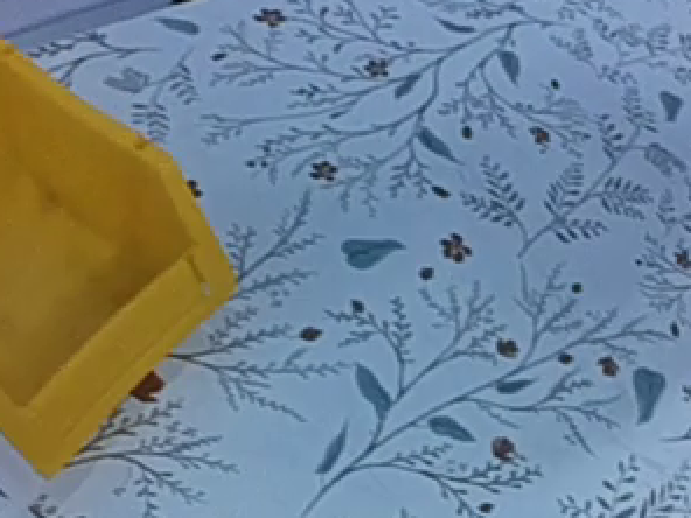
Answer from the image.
Is it more than 47 inches from the camera to the spot at (x=666, y=134)? (yes/no)
No
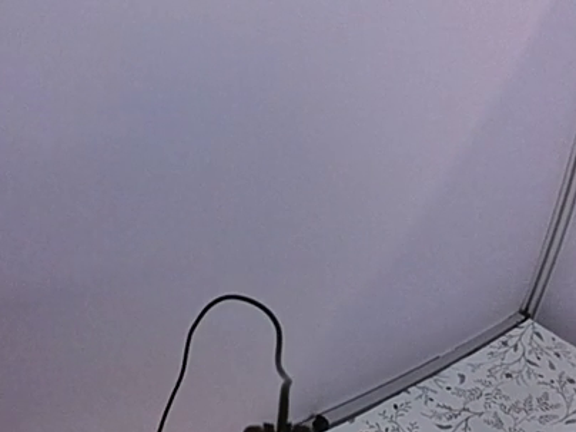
Is it more than 30 inches from the camera to the spot at (x=114, y=198)? (yes/no)
No
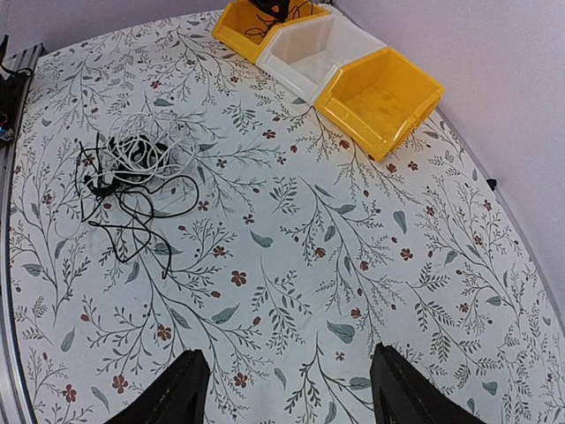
Is it more than 10 inches from the camera to the spot at (x=212, y=122)? (yes/no)
Yes
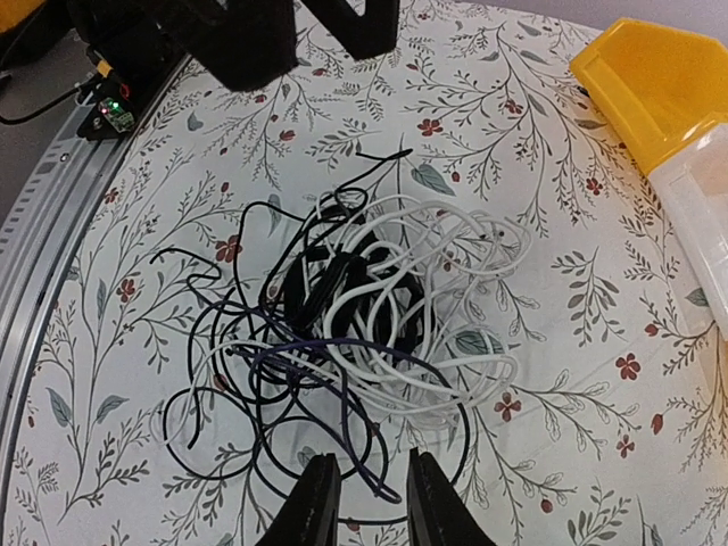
Is it more than 4 inches from the camera to the spot at (x=565, y=315)? (yes/no)
Yes
